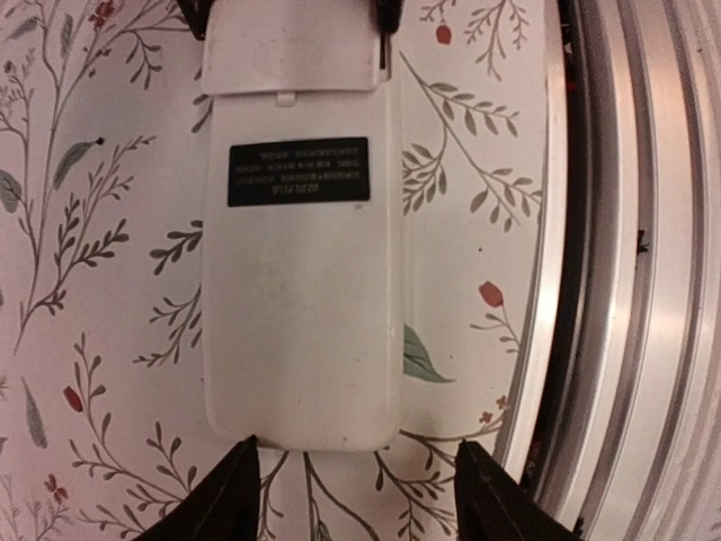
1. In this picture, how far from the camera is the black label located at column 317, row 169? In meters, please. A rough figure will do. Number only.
0.09
